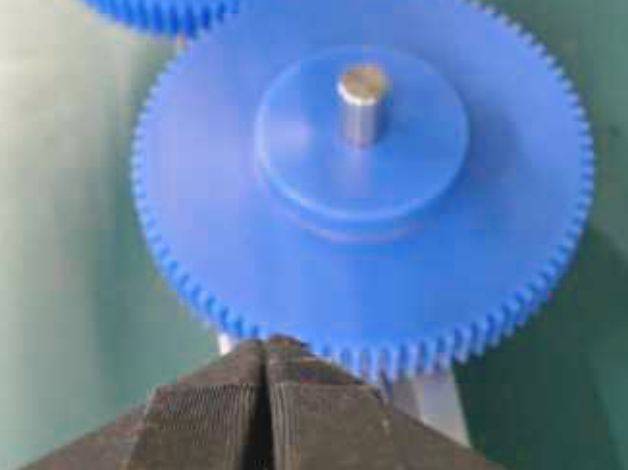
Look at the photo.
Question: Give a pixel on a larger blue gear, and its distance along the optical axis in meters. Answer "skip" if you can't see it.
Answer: (365, 168), 0.313 metres

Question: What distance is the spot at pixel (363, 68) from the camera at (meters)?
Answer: About 0.307 metres.

